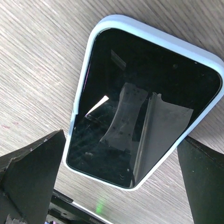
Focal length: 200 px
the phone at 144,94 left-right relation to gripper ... Right
